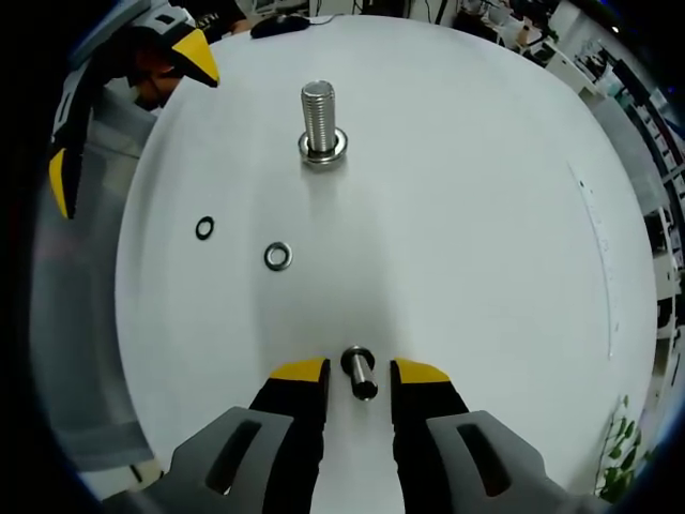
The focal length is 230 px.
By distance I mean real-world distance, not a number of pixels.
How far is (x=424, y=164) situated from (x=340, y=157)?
0.07 m

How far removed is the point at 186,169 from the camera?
0.525ft

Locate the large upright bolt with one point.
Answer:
[320,118]

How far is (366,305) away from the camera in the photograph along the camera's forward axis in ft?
0.46

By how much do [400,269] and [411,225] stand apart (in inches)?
1.27

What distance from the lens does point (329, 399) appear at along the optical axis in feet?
0.41

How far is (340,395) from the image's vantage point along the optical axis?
0.13 m

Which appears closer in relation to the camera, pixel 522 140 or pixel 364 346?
pixel 364 346

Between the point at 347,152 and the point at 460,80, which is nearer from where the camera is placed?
the point at 347,152

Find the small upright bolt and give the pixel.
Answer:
(360, 372)

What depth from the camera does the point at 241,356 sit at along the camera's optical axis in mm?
129

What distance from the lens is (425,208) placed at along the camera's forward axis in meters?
0.15

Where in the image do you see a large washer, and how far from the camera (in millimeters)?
[322, 151], 144 millimeters

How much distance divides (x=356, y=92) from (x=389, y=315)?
0.21 meters

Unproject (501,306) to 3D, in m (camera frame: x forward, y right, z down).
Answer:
(0.141, 0.112, 0.033)

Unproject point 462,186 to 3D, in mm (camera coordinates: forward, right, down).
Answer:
(161, 91, -61)

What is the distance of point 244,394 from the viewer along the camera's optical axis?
0.12 metres

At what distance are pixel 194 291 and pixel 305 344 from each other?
0.09 metres

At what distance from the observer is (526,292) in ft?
0.47
